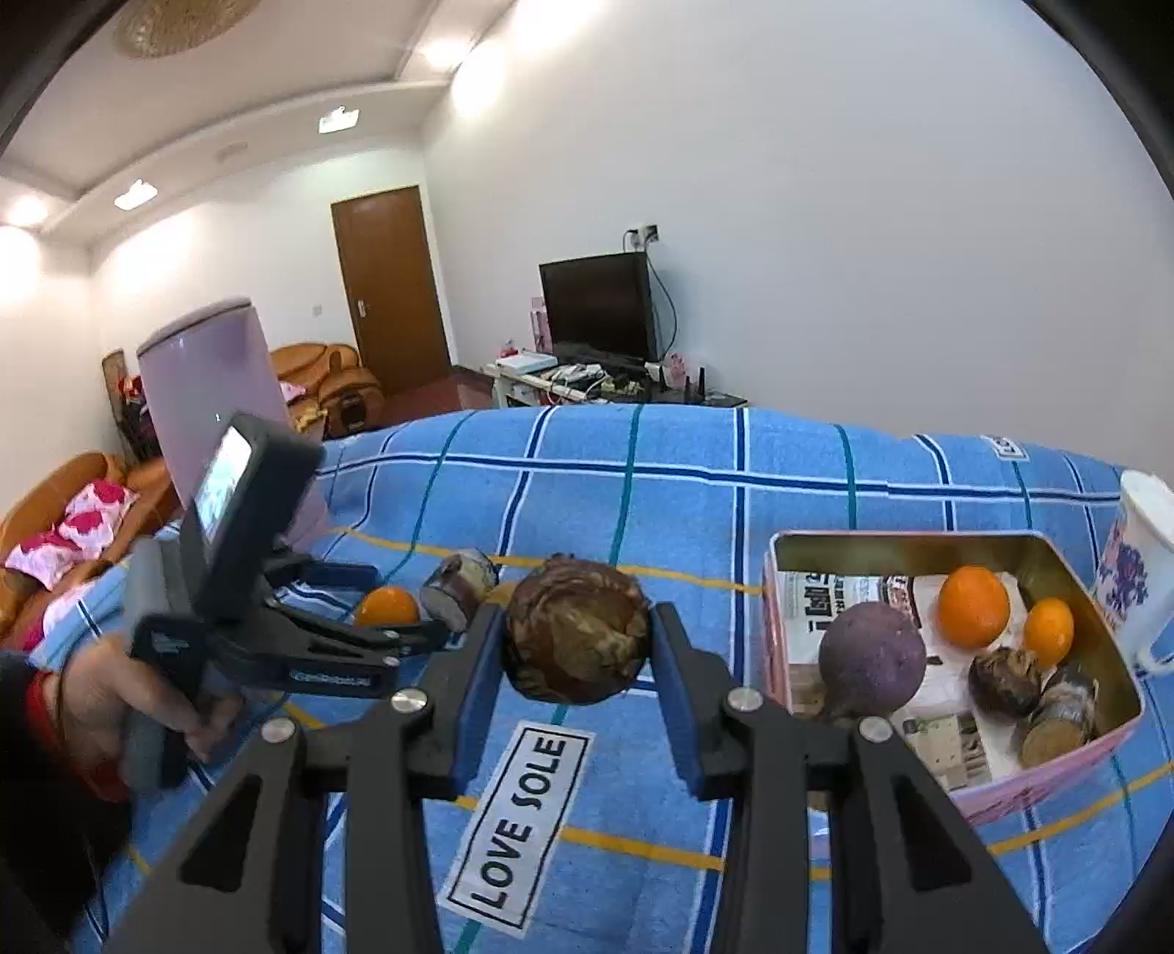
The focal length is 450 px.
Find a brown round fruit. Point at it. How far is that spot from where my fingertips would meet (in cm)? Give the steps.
Where the fingertips would meet: at (576, 627), depth ≈ 12.9 cm
Brown round fruit: at (578, 637), depth ≈ 10.6 cm
Ahead = object depth - fingertip depth = 10.6 - 12.9 = -2.3 cm
Right of the fingertips ≈ 0.0 cm
Down from the fingertips ≈ -0.4 cm
Distance = sqrt(ahead^2 + right^2 + down^2) = sqrt((-2.3)^2 + 0.0^2 + (-0.4)^2) = 2.3 cm
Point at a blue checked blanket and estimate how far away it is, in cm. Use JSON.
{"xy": [793, 470], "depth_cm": 27.5}
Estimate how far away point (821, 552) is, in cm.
21.5
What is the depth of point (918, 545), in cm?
19.7
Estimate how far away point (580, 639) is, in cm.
10.5
